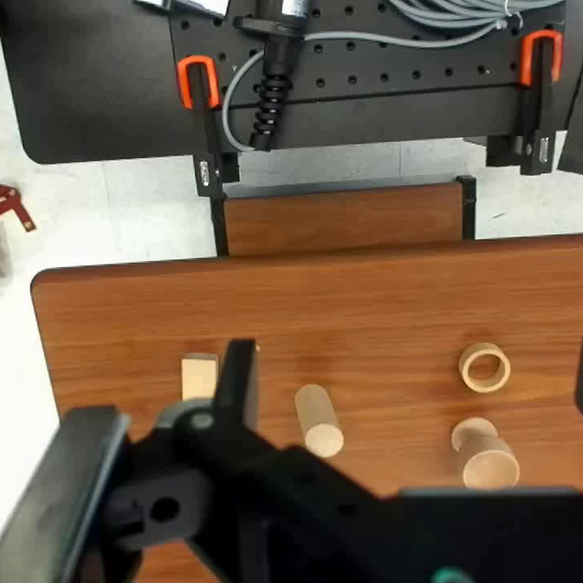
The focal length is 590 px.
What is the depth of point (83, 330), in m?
0.53
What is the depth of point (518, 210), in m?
1.32
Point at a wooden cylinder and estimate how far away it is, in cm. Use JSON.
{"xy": [487, 462], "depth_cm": 51.1}
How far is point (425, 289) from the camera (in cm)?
51.7
